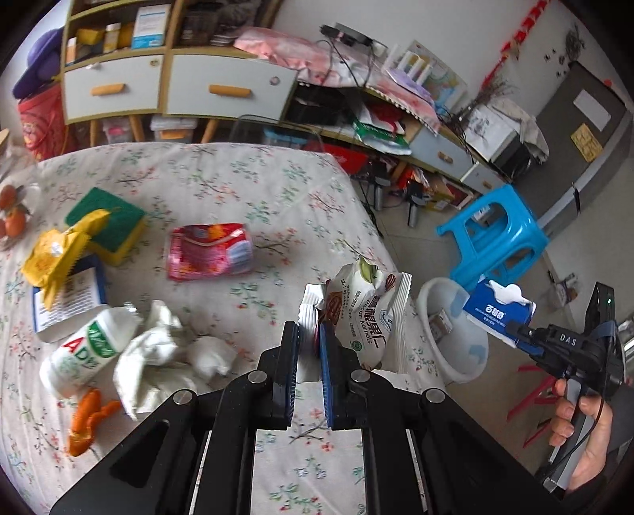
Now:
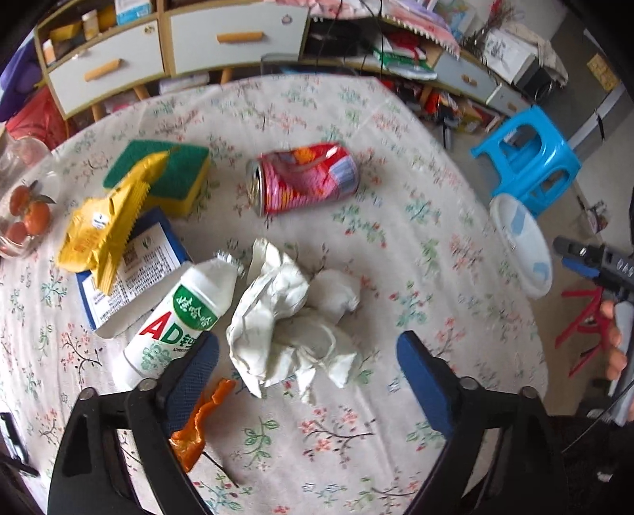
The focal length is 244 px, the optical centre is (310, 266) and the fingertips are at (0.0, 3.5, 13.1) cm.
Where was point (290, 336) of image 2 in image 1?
[161, 381]
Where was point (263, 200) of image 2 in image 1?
[168, 268]
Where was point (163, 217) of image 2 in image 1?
[98, 263]
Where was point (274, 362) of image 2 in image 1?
[143, 396]
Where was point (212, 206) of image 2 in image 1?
[138, 261]
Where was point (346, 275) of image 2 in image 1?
[226, 344]
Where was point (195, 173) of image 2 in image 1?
[128, 233]
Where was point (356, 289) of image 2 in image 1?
[228, 358]
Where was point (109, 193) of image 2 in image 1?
[67, 230]
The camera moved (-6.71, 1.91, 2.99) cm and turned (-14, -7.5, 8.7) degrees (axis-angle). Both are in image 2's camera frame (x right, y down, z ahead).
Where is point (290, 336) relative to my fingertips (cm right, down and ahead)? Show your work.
Same point in image 1: (161, 381)
Lens distortion: too large to triangulate
Depth by eye ≈ 14.7 cm
Right of the camera ≈ -1.2 cm
Down from the camera ≈ 4.4 cm
From the fingertips = (right, down, depth) - fingertips = (-1.2, 4.4, 14.7) - (0.0, 3.5, 13.1) = (-1.2, 0.9, 1.6) cm
If I closed now, would that point be between the fingertips? maybe
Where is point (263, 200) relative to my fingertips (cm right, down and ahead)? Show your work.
Same point in image 1: (168, 268)
Lens distortion: too large to triangulate
Depth by eye ≈ 16.8 cm
Right of the camera ≈ -3.3 cm
Down from the camera ≈ -4.7 cm
From the fingertips = (right, down, depth) - fingertips = (-3.3, -4.7, 16.8) - (0.0, 3.5, 13.1) = (-3.3, -8.2, 3.7) cm
If I closed now, would that point be between the fingertips? no
